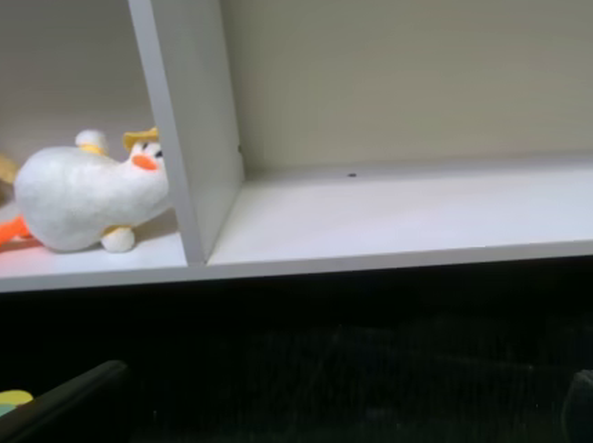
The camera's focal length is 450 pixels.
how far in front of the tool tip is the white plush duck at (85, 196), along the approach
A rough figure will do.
about 21 cm

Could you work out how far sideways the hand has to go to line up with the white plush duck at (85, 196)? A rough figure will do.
19 cm left

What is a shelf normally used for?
It is used for storing or displaying things.

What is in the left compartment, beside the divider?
A white plush duck

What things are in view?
A white plush duck lying on its side in a white shelf unit, part of a tan object at the left edge, and a yellow and green item at the lower left.

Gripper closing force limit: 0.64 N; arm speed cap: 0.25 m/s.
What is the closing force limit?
The closing force limit is 0.64 N.

